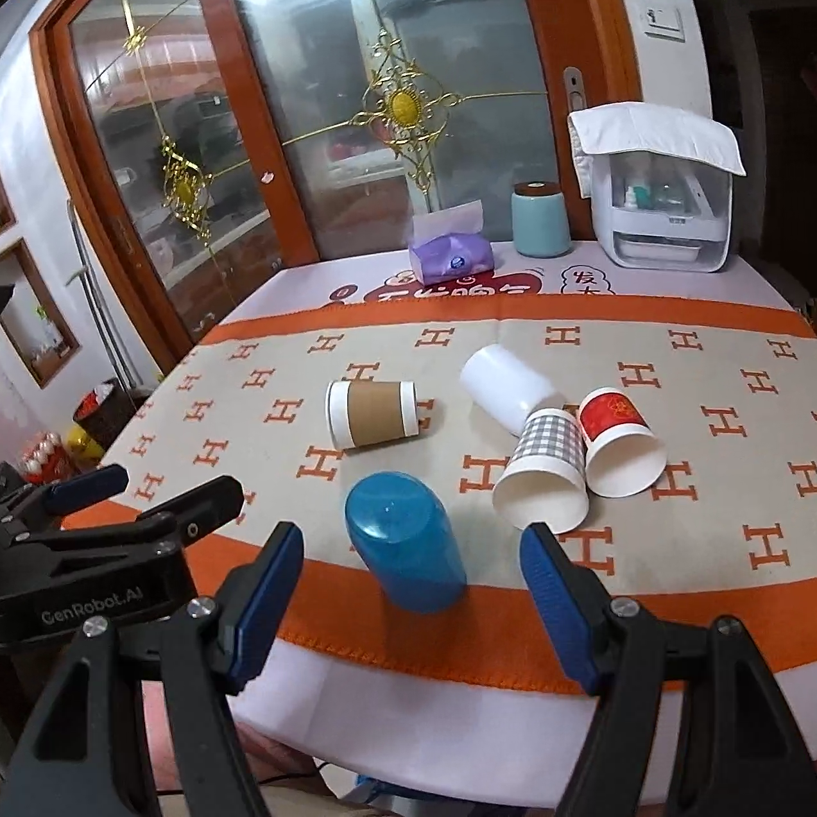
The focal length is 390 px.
Assuming grippers parked at each side edge of the image and the closer one picks things up, will the left gripper pick up the teal canister?
Answer:
no
Which way do you tap the grey checked cup located at (545,468), right or left in this view, to open the gap between it and the blue plastic cup located at (406,548)?
Answer:
right
Reading the scene left to right like a line of text, which comes first, the brown-sleeved paper cup located at (373,413) or the grey checked cup located at (545,468)?
Answer:
the brown-sleeved paper cup
Which direction should the teal canister be pushed, away from the camera or toward the camera, so it ends up the same distance from the lens as the white cup located at (506,387)?
Answer:
toward the camera
Which of the red-printed cup located at (619,442) or the purple tissue pack would come nearer the other if slid leftward in the camera's view?
Answer:
the red-printed cup
Laying a cloth over one half of the frame, left or right, which half leaves the teal canister uncovered?
Answer:
left
